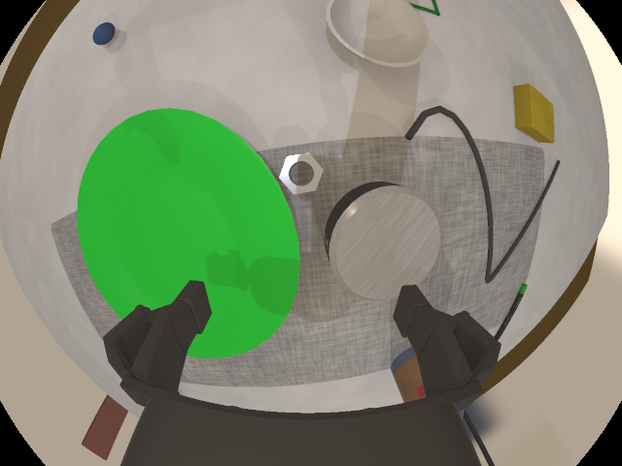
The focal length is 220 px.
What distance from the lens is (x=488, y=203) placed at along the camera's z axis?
0.536 ft

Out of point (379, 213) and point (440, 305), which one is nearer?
point (379, 213)

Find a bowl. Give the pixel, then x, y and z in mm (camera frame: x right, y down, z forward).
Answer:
(380,30), at (54, -159, 114)

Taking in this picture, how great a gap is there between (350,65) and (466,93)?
112 mm

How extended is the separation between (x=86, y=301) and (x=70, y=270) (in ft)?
0.16

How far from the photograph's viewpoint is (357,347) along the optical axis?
21.1cm

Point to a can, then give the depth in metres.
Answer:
[382, 240], 0.135 metres

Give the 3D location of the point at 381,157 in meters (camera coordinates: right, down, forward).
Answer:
(0.053, -0.056, 0.152)

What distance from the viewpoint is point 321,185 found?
0.513ft

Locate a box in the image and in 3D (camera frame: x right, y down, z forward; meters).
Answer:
[526,117], at (0.220, -0.118, 0.124)

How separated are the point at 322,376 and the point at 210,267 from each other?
183 millimetres

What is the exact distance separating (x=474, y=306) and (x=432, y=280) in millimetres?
98

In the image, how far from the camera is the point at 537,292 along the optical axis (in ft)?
0.75

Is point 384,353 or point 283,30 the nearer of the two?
point 283,30

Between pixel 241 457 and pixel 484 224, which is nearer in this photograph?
pixel 241 457

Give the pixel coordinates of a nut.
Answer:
(301, 187)

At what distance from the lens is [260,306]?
0.17m

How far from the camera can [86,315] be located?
187mm

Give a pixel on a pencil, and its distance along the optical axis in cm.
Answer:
(511, 311), 22.0 cm

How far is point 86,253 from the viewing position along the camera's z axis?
0.14m

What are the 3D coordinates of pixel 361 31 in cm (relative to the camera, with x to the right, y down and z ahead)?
(3.8, -15.4, 11.5)

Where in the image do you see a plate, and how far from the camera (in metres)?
[189,225], 0.155 metres

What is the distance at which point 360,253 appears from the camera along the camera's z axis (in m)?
0.14
